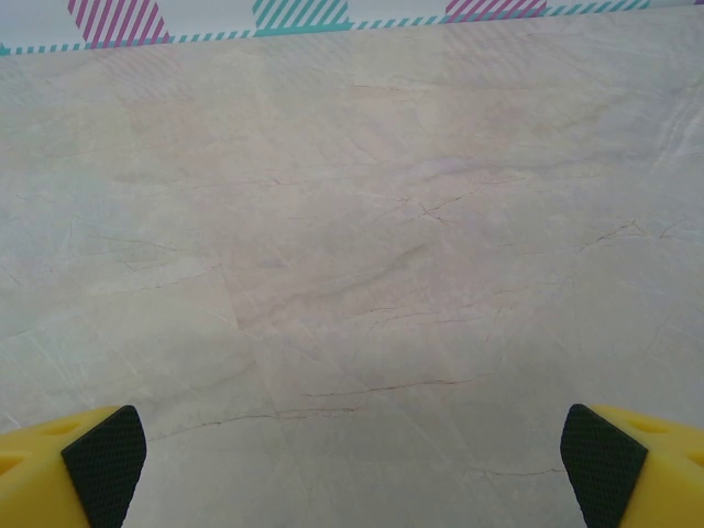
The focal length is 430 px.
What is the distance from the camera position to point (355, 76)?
0.314 metres

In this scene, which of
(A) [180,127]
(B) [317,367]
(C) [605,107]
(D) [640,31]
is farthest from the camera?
(D) [640,31]

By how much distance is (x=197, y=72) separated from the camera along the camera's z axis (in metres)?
0.342

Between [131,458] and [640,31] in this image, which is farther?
[640,31]

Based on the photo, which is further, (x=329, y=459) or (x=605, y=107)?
(x=605, y=107)

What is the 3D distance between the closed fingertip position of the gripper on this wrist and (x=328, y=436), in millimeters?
71

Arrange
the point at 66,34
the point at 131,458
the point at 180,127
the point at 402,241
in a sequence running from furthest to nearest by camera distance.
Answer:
the point at 66,34
the point at 180,127
the point at 402,241
the point at 131,458

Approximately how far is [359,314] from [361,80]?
7.71 inches

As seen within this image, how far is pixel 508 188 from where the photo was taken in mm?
228

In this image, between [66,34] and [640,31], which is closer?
[640,31]

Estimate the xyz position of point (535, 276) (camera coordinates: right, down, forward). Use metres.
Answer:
(0.084, 0.005, 0.193)

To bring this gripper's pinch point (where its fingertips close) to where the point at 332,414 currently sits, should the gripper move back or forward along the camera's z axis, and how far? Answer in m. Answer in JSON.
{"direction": "forward", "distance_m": 0.070}

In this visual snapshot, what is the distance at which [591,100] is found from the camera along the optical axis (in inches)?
10.64

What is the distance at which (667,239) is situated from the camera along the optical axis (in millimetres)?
199

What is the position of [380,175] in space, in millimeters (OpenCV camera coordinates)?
(19, -51, 244)

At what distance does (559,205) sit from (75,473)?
8.71 inches

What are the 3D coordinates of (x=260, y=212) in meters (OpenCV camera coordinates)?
(-0.047, -0.029, 0.234)

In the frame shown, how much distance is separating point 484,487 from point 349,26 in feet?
1.190

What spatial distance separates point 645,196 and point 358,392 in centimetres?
17.5

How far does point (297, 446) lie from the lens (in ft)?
0.514

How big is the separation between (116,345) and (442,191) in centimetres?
17.6

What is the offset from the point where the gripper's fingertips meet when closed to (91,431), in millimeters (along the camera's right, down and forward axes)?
(-47, -5, -16)

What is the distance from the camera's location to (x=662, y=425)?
78 mm

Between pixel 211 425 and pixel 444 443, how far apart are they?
0.286ft

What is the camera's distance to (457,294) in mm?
191

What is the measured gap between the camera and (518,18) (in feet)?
1.174

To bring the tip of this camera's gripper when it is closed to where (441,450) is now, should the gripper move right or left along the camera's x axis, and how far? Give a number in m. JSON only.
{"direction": "right", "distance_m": 0.032}
